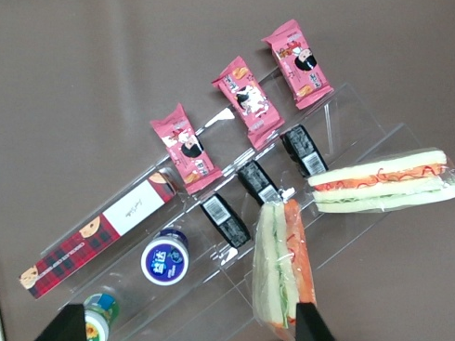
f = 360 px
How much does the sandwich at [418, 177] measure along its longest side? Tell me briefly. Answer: Lengthwise, the sandwich at [418, 177] comes in at around 0.146 metres.
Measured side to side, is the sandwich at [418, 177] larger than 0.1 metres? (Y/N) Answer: N
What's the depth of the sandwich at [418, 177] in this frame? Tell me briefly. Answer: The z-distance from the camera to the sandwich at [418, 177] is 0.349 metres.
